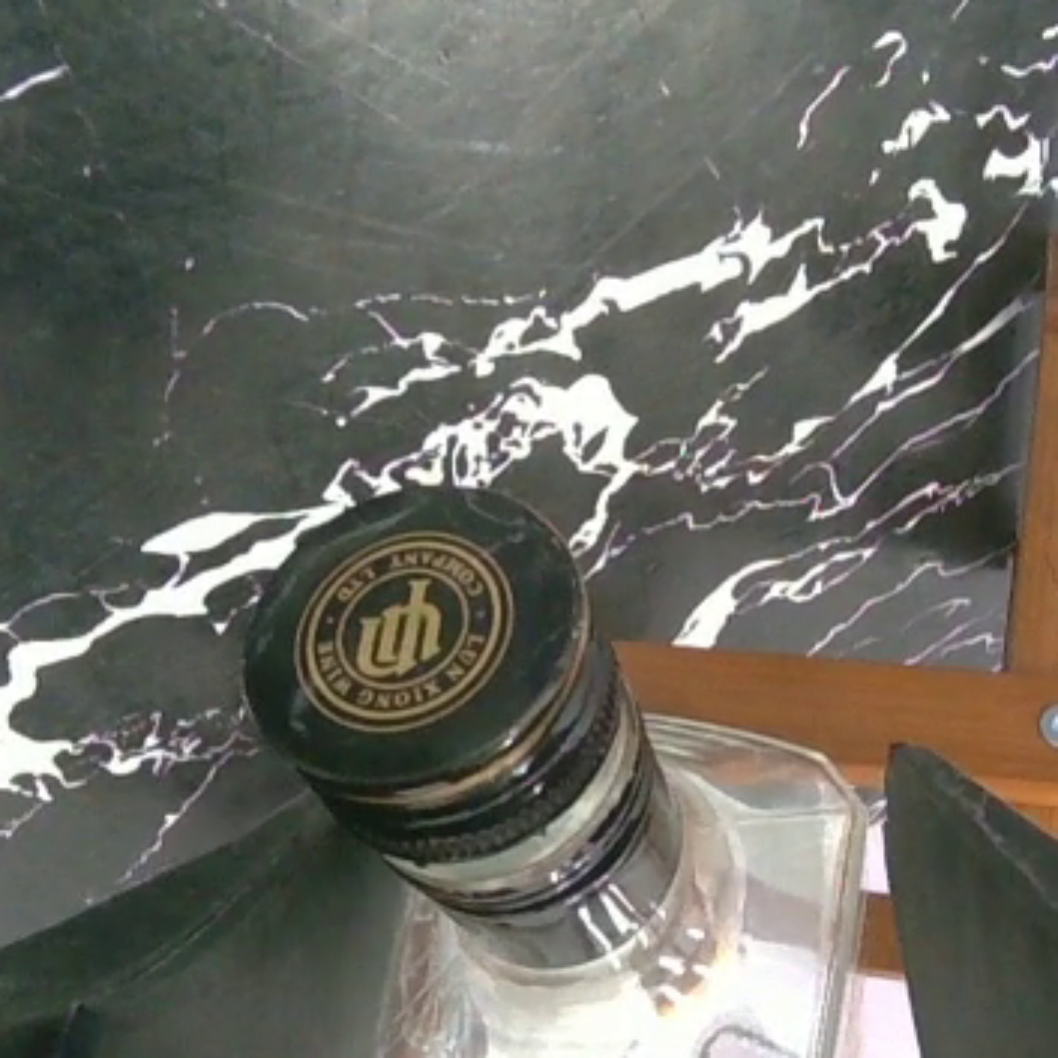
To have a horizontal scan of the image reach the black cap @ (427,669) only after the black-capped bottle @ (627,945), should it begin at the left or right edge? right
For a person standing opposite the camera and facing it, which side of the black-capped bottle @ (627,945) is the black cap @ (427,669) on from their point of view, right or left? right
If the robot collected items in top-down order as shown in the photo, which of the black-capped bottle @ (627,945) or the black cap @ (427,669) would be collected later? the black-capped bottle
